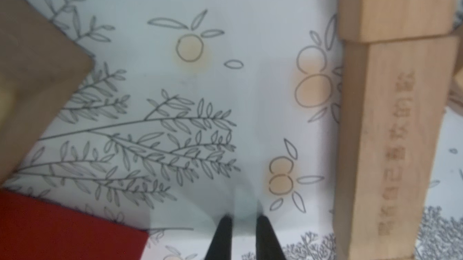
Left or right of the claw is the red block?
left

